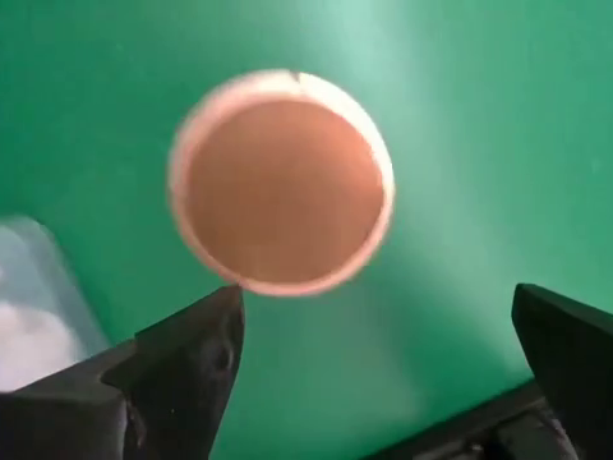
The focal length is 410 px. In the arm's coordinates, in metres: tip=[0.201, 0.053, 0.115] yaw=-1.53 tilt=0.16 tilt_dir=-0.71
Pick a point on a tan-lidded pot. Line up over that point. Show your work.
Tan-lidded pot: pixel (282, 180)
Where the gripper would land: (341, 211)
Gap right in the picture ≈ -0.028 m
Gap up in the picture ≈ 0.030 m
Picture right, in the arm's axes = (cos(yaw), sin(yaw)) = (cos(-1.53), sin(-1.53)) = (0.041, -0.999)
Picture up, in the arm's axes = (-sin(yaw), cos(yaw)) = (0.999, 0.041)
Move = gap right · picture right + gap up · picture up = -0.028 · (0.041, -0.999) + 0.030 · (0.999, 0.041) = (0.029, 0.029) m
Goal = tip + move = (0.201, 0.053) + (0.029, 0.029) = (0.230, 0.082) m
Length of the move = √(0.029² + 0.029²) = 0.041 m
Lined up to begin with (within 0.02 m)? 0.041 ≥ 0.02, so no
